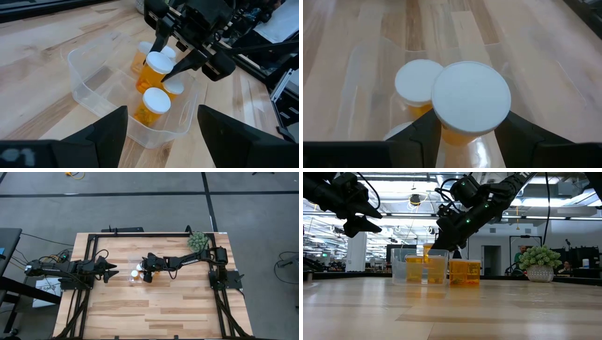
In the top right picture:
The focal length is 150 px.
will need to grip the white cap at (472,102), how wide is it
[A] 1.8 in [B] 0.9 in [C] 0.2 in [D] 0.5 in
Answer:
A
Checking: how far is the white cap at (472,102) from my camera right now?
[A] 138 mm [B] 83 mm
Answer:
B
